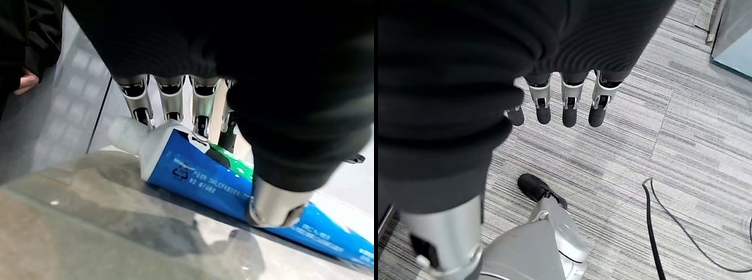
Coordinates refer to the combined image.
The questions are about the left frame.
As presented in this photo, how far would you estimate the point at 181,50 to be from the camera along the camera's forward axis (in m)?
0.068

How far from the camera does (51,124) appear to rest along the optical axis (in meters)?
0.556

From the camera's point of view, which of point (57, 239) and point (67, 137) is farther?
point (67, 137)

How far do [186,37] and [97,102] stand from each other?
1.866ft

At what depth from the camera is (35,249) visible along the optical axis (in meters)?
0.076

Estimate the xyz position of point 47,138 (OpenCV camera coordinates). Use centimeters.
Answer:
(-44.5, -4.0, 56.4)

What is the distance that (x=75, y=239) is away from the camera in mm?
87

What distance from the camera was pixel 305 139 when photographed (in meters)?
0.066

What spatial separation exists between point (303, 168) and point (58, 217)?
12.2 centimetres

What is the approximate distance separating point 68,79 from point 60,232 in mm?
589

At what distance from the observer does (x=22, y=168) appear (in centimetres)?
58.2

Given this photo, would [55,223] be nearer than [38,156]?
Yes

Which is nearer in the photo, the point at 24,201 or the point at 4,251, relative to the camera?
the point at 4,251

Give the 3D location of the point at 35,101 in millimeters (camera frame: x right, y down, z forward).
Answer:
(-464, -147, 543)

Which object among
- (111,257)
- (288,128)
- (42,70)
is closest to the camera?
(288,128)

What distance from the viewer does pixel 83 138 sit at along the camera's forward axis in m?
0.565

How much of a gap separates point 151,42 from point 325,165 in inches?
3.28

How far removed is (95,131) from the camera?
560mm

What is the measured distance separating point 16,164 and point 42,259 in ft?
2.327

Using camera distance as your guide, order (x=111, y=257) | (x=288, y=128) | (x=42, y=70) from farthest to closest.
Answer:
(x=42, y=70) > (x=111, y=257) > (x=288, y=128)

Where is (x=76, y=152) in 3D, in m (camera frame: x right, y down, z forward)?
(-0.357, 0.004, 0.572)

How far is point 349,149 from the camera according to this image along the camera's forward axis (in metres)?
0.070

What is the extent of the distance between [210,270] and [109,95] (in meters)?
0.557
